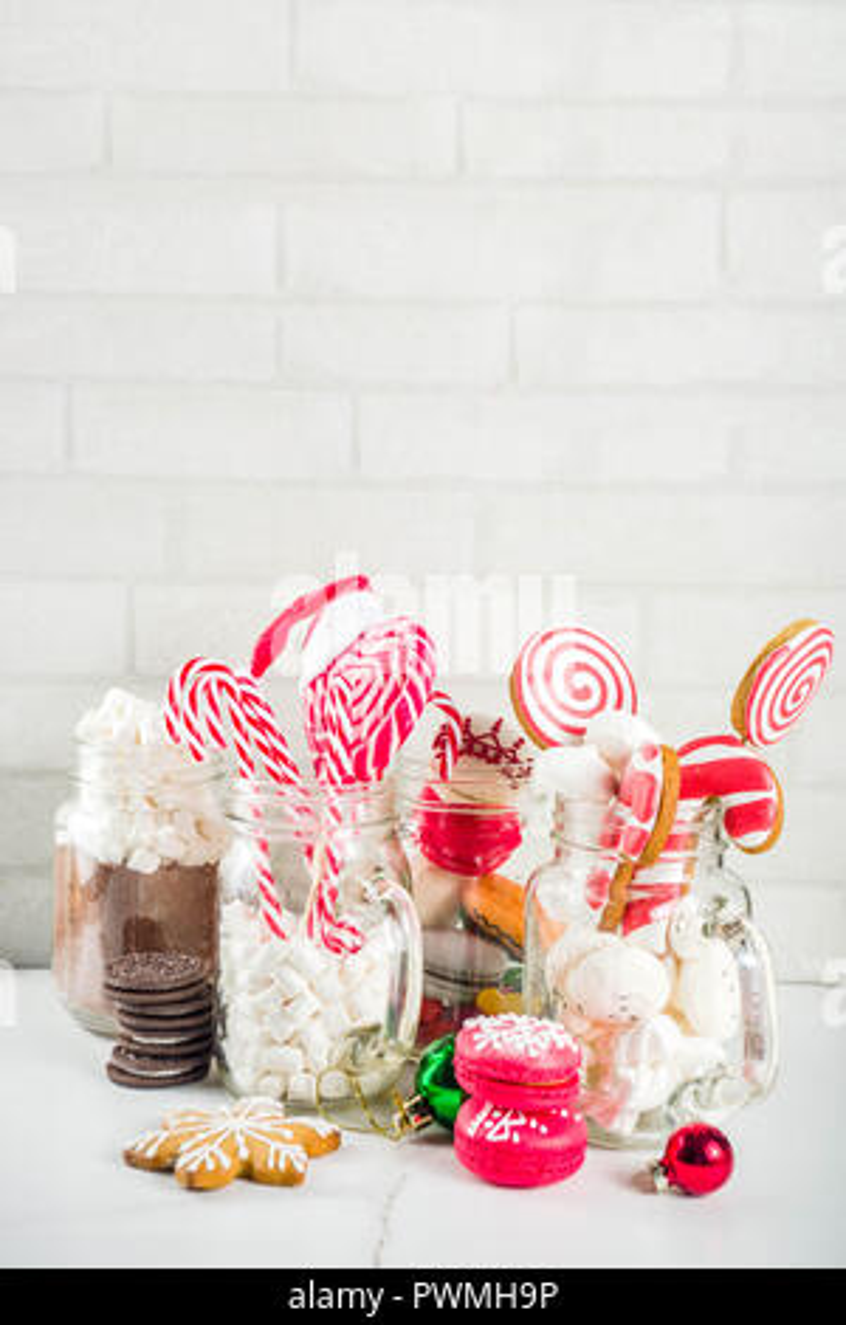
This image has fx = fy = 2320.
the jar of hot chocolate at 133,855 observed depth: 102.3cm
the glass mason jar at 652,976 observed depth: 90.7cm
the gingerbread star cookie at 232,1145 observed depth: 90.2cm
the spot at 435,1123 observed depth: 95.1cm
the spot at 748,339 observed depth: 112.9cm
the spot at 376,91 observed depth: 111.6cm
